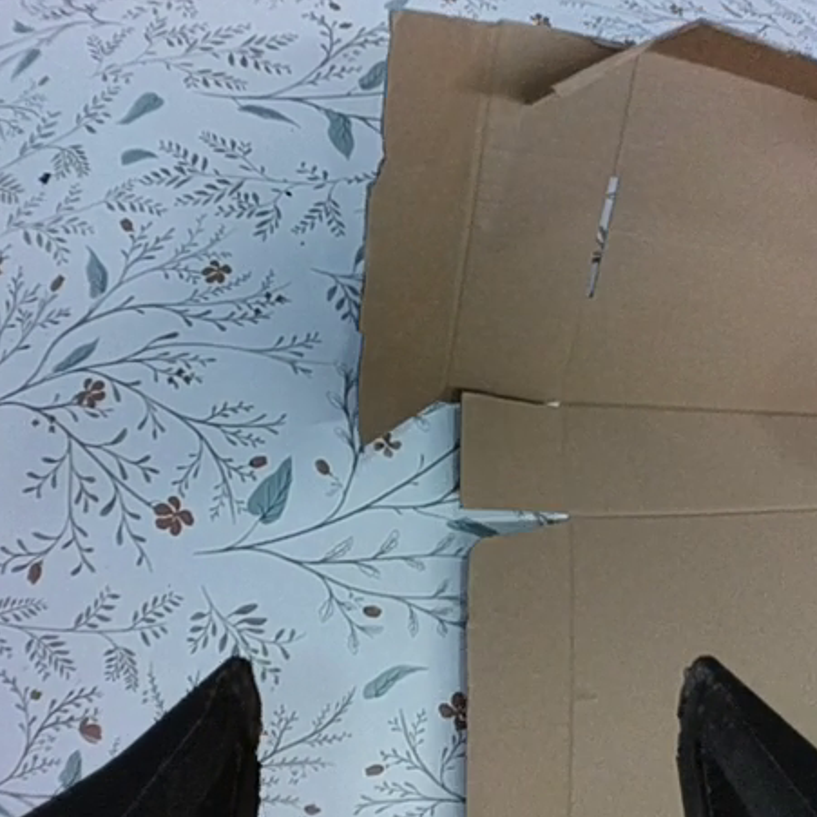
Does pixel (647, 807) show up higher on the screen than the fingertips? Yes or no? No.
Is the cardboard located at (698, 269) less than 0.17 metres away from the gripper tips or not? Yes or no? No.
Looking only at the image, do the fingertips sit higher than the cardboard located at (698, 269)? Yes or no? No.
